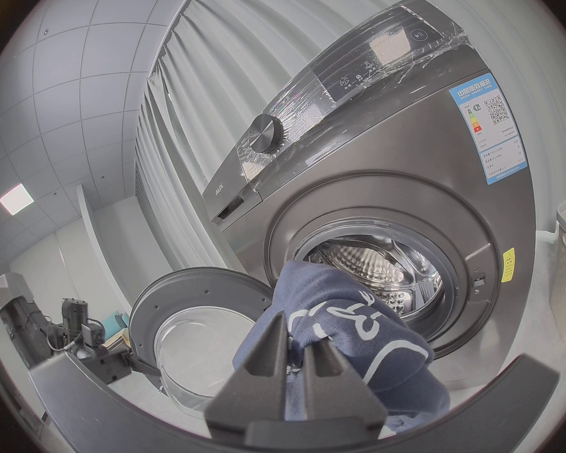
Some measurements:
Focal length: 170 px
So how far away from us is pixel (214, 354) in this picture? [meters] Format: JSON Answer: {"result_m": 0.330}
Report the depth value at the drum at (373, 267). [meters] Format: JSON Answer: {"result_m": 0.555}
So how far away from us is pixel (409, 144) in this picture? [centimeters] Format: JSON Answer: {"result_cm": 14.3}
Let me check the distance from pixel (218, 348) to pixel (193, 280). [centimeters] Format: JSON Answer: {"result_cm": 18.0}
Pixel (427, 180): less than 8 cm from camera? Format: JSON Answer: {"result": false}
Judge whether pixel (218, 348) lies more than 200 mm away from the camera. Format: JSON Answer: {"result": true}
